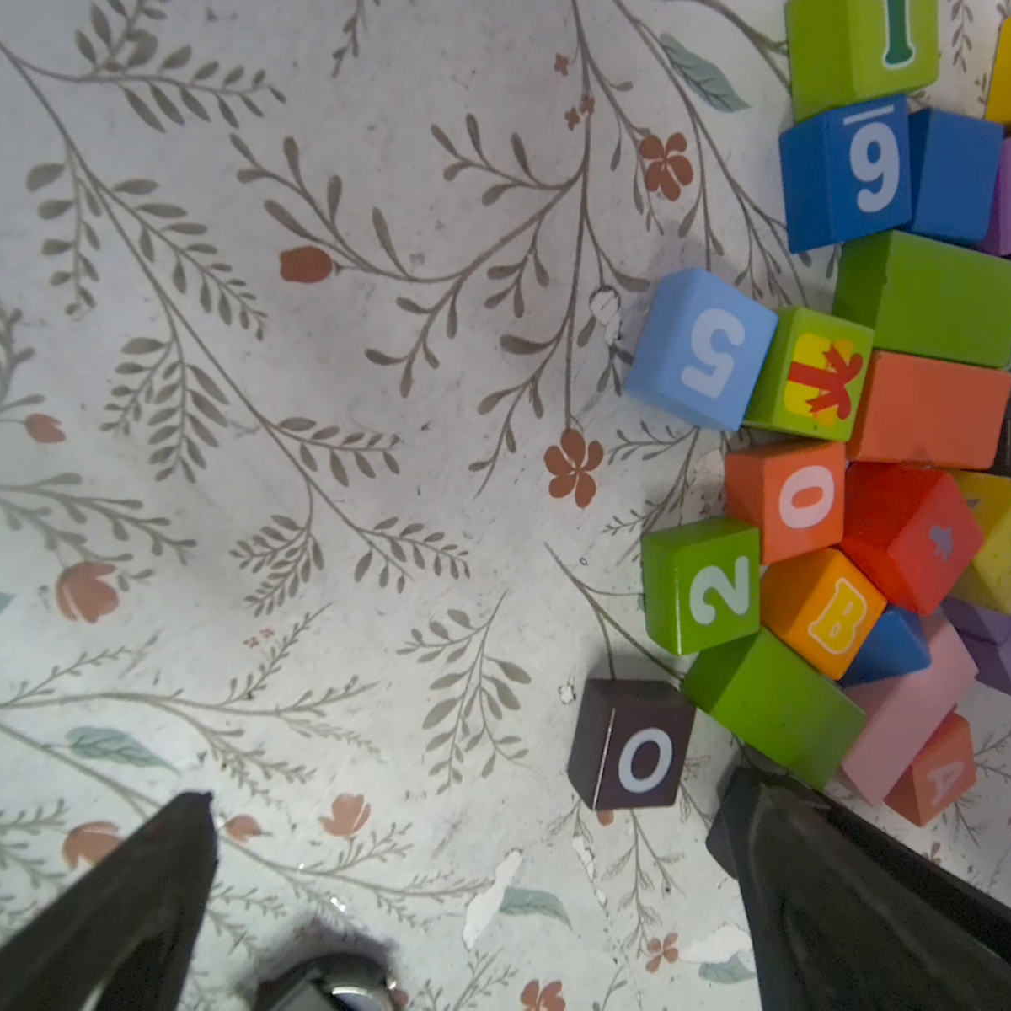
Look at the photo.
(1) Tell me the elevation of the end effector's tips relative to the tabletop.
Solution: ~5.5 centimetres
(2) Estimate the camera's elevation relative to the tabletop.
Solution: ~13.5 centimetres
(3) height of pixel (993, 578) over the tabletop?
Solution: ~3.0 centimetres
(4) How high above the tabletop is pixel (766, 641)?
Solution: ~1.5 centimetres
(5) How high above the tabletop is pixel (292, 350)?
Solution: ~0.0 centimetres
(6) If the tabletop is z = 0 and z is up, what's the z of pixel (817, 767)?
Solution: ~1.5 centimetres
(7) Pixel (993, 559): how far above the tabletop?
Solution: ~2.9 centimetres
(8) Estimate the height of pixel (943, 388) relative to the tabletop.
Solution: ~1.6 centimetres
